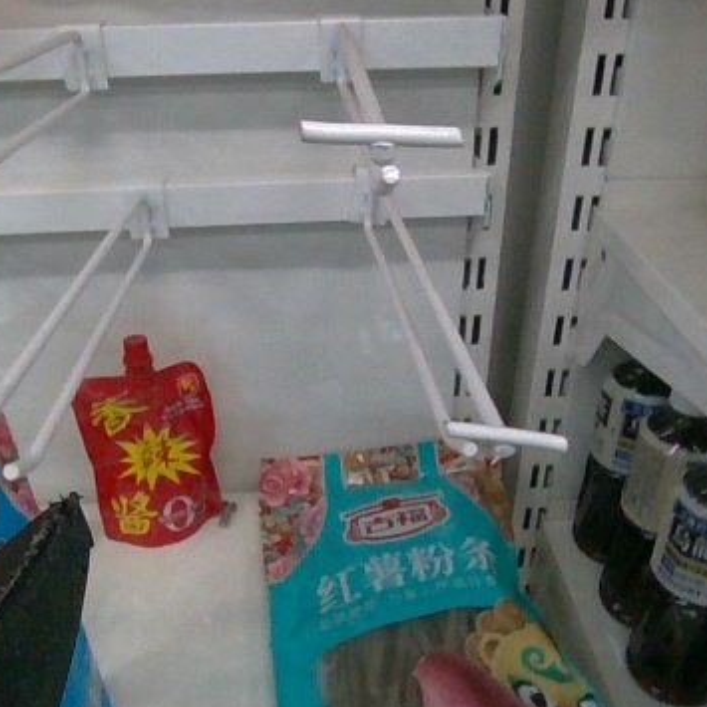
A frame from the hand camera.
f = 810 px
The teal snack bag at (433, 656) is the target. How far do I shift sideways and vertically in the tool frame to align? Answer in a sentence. Move the gripper 0.047 m to the right and 0.322 m down.
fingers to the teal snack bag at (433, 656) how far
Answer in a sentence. The gap from the gripper tips to the teal snack bag at (433, 656) is around 0.403 m.
